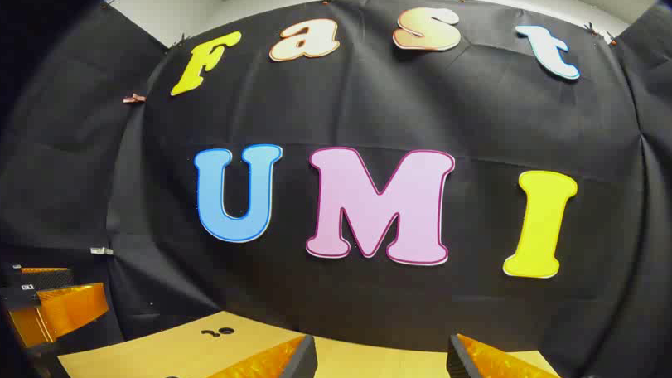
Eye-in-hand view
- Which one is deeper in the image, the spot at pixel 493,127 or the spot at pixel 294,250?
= spot at pixel 294,250
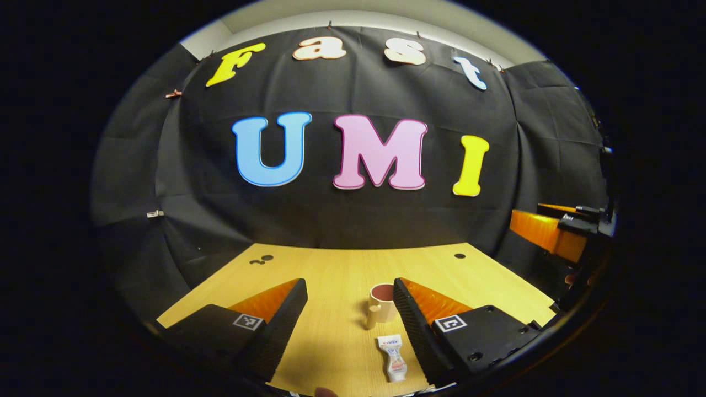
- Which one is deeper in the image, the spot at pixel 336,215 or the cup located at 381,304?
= spot at pixel 336,215
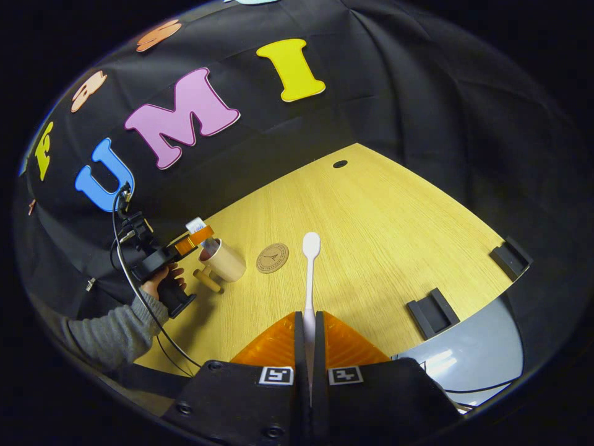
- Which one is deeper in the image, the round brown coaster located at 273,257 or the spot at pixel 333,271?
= round brown coaster located at 273,257
